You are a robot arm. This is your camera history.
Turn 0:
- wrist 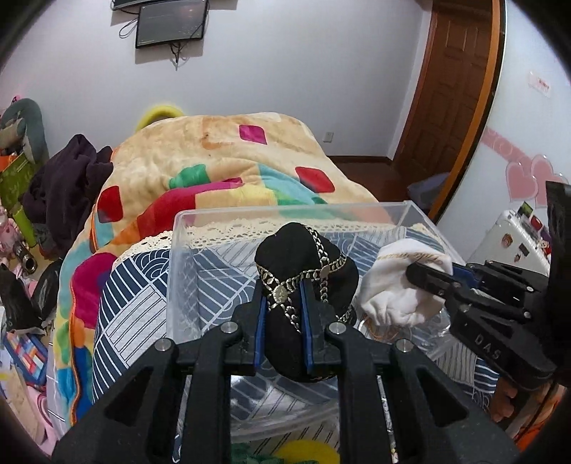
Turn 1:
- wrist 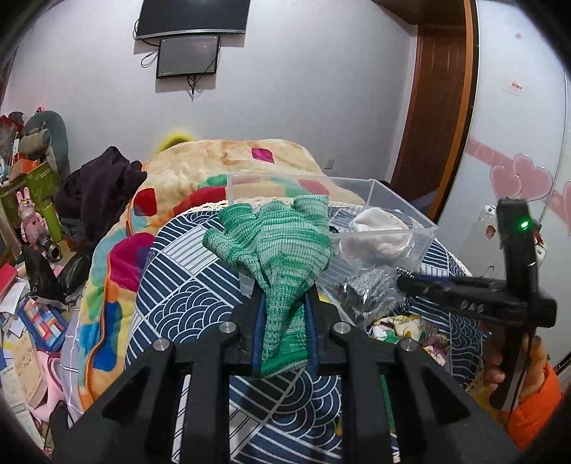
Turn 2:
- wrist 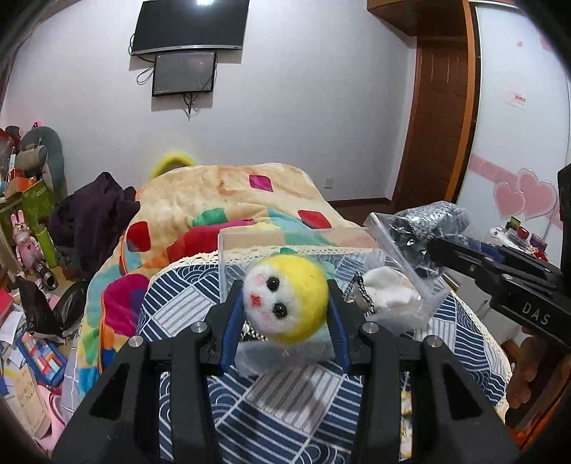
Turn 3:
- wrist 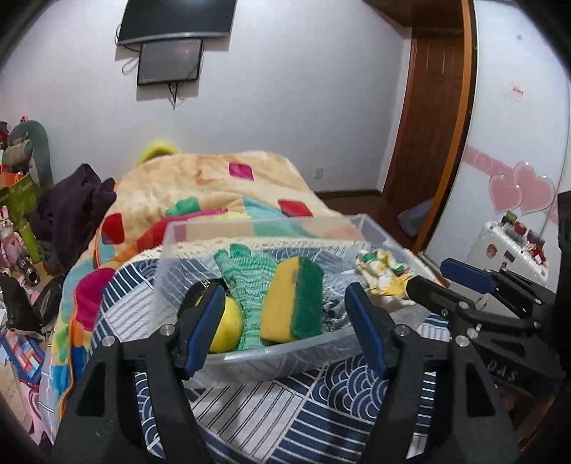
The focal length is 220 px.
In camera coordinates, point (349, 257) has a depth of 0.325 m.
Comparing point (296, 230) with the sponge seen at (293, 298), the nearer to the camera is the sponge seen at (293, 298).
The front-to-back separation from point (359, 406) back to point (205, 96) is 1.006 m.
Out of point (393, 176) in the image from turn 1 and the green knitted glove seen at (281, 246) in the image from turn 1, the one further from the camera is point (393, 176) in the image from turn 1.
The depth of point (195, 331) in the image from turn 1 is 0.173 m.
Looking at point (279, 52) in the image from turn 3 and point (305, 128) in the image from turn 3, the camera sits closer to point (279, 52) in the image from turn 3.
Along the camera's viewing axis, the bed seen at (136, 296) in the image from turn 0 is 0.170 m out.
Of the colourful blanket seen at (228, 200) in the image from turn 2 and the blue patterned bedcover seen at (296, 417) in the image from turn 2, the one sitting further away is the colourful blanket.
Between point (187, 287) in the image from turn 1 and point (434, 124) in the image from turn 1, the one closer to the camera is point (187, 287) in the image from turn 1.
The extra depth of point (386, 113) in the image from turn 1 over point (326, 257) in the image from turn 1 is 1.712 m.
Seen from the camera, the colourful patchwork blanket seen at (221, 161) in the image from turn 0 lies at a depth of 0.462 m.
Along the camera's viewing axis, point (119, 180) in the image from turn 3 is 0.604 m out.
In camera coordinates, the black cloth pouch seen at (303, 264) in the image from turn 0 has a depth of 0.120 m.
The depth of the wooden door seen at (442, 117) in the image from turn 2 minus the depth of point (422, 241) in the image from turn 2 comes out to 1.288 m.
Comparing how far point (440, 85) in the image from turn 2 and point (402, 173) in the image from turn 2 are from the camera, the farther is point (402, 173) in the image from turn 2.
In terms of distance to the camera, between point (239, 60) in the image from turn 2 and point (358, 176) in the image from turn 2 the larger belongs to point (358, 176) in the image from turn 2.
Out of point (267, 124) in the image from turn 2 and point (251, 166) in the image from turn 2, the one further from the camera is point (267, 124) in the image from turn 2.
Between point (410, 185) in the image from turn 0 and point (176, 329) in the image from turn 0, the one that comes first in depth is point (176, 329) in the image from turn 0.
